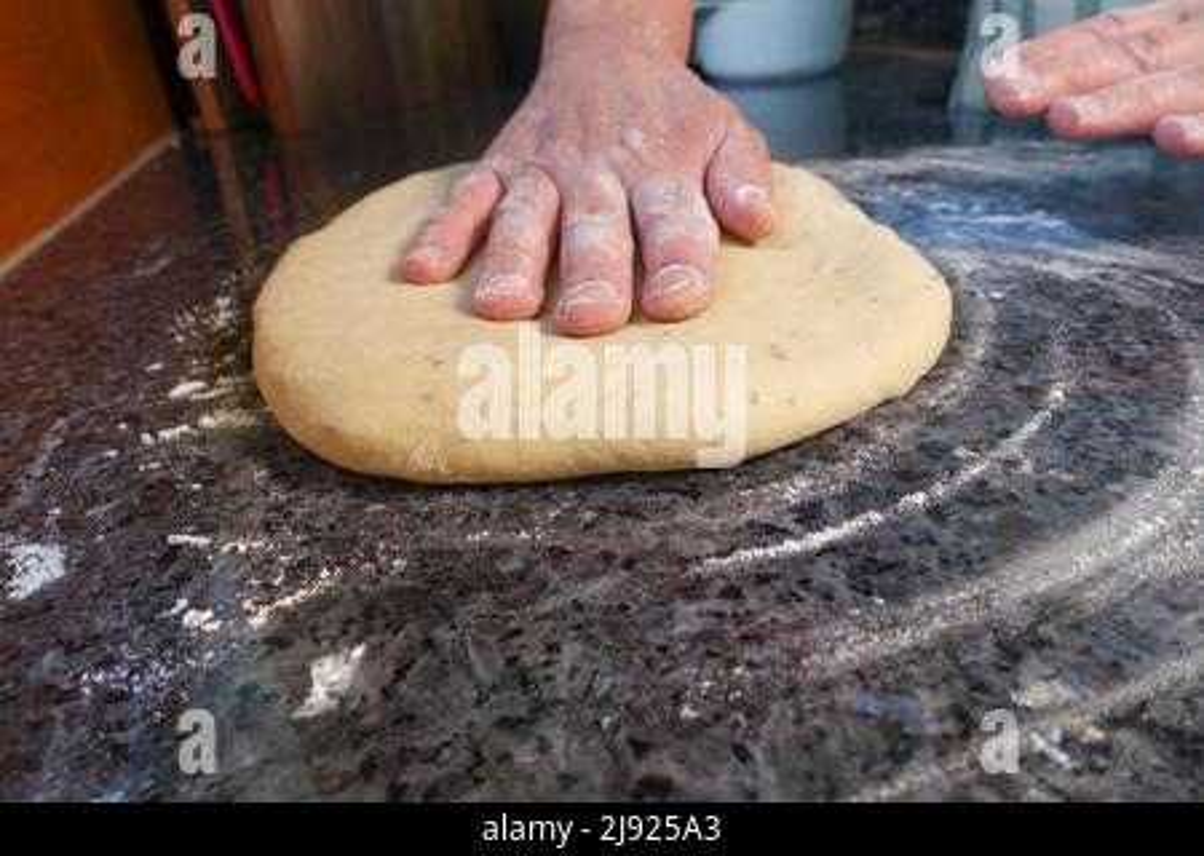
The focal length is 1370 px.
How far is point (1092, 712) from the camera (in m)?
0.39
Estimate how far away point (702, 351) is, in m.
0.50
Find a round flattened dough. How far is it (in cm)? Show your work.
Location: (416, 341)
Endpoints: (255, 362), (945, 319)
Size in the image = sqrt((945 - 255)^2 + (362 - 319)^2) = 691 px
Real size: about 26.0 cm
Distance = focal length * real size / size in the image = 1370 * 26.0 / 691 = 51.5 cm
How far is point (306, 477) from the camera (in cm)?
49.9
